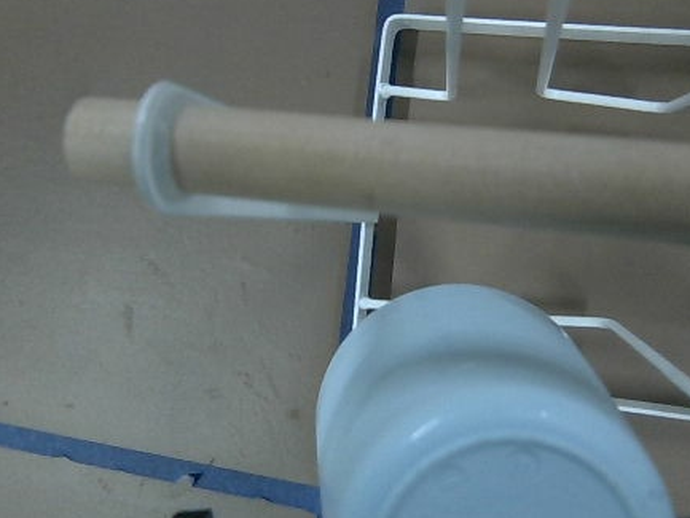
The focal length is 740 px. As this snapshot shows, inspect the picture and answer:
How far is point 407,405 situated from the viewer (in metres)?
0.124

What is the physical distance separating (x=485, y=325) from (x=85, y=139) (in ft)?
0.266

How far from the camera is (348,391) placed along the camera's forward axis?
14.9cm

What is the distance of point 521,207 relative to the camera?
0.098m

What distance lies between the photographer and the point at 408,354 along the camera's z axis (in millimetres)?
140

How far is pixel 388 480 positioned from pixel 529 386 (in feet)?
0.089

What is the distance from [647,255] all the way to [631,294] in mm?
15

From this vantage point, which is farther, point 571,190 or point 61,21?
point 61,21

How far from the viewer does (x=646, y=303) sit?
0.840 ft

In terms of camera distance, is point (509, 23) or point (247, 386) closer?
point (509, 23)

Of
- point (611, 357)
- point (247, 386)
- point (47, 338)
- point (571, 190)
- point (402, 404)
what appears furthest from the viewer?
point (47, 338)

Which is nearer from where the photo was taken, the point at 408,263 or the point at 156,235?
the point at 408,263

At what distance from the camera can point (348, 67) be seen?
280 millimetres

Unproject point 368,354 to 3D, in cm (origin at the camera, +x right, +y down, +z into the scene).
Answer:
(0.5, 2.0, 15.3)

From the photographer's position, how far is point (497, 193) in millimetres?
98

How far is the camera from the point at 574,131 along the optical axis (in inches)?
10.26

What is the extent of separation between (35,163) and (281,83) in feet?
0.366

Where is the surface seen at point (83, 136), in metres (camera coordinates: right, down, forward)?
(-0.039, -0.018, 0.112)

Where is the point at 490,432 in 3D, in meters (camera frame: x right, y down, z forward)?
(0.023, 0.027, 0.114)

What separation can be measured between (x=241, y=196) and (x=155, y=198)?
1.3 centimetres

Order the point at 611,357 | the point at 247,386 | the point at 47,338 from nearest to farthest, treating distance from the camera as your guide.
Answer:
the point at 611,357 < the point at 247,386 < the point at 47,338

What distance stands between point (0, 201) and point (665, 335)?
10.68 inches

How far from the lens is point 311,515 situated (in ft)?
0.947
